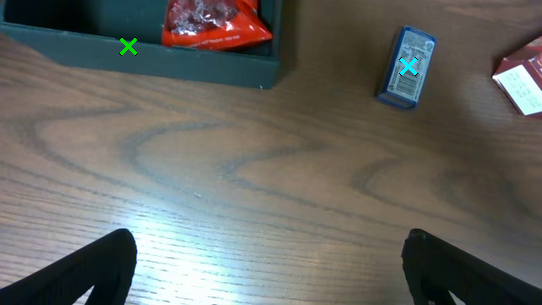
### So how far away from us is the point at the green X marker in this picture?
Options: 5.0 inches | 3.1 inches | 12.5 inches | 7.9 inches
7.9 inches

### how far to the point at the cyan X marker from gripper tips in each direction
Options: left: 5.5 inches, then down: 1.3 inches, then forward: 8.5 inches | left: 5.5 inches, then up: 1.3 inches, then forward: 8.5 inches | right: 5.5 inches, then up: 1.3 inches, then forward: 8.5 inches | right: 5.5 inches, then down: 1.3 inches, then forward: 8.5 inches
right: 5.5 inches, then up: 1.3 inches, then forward: 8.5 inches

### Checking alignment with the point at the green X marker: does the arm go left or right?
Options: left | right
left

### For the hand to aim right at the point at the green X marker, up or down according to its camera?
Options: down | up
up

